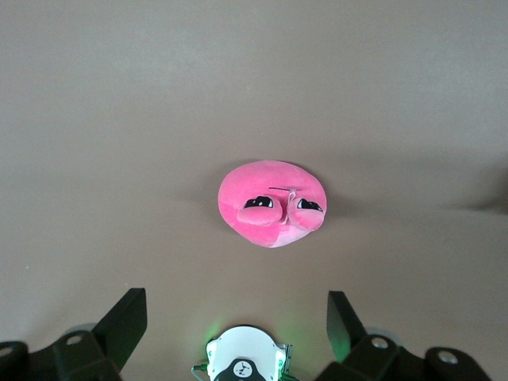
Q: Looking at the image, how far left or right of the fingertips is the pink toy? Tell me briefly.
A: My estimate is 33 millimeters to the right.
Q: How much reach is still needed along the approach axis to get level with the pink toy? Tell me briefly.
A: Roughly 272 millimeters ahead of the tips.
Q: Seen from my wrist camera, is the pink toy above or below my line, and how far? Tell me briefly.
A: Should be 27 millimeters up.
